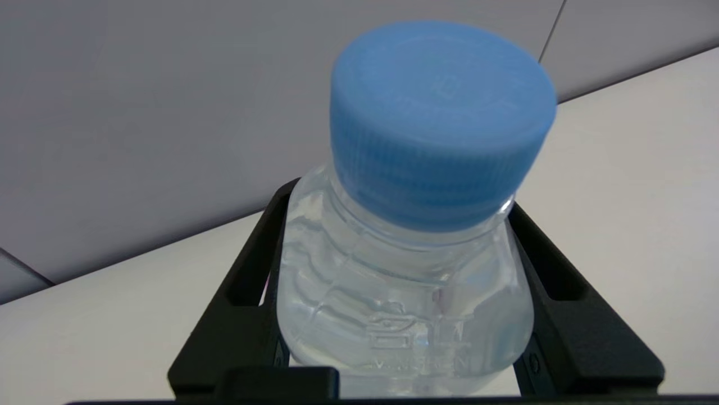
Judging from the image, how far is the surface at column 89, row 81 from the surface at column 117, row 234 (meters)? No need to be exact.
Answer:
Roughly 0.11m
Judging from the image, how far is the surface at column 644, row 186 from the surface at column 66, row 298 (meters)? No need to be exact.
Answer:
Roughly 0.44m
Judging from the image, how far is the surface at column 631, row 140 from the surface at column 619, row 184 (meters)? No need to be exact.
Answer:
Roughly 0.07m
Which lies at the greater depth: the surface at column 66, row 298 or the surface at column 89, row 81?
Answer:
The surface at column 66, row 298
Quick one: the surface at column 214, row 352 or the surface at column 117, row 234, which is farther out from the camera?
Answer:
The surface at column 117, row 234
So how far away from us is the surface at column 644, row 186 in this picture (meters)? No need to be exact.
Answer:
Roughly 0.30m
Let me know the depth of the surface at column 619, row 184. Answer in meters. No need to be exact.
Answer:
Roughly 0.30m
